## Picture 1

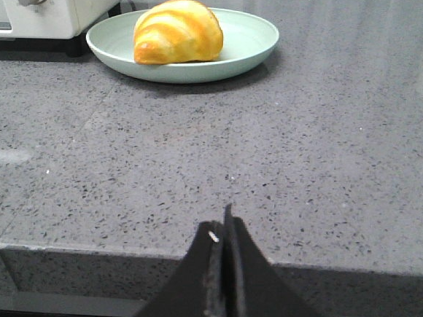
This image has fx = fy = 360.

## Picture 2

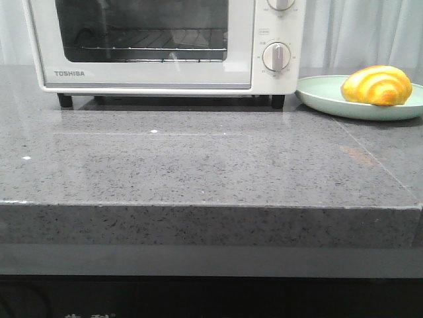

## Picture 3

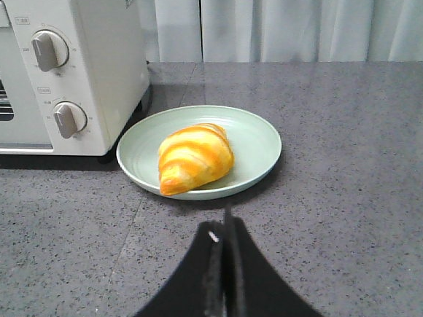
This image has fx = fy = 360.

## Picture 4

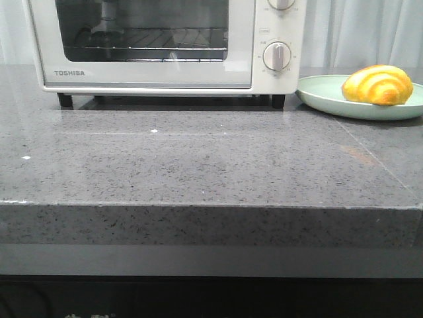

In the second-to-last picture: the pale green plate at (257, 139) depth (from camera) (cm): 46.0
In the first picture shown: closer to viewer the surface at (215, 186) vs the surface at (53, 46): surface at (215, 186)
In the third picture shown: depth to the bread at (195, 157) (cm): 35.7
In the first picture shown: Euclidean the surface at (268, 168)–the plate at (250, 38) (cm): 22.5
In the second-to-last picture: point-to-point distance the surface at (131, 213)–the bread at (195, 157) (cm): 9.0
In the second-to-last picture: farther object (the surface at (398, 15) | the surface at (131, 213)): surface at (398, 15)
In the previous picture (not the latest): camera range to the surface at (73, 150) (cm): 41.4
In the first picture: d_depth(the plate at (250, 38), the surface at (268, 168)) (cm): 17.4
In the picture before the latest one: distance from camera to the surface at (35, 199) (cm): 39.8
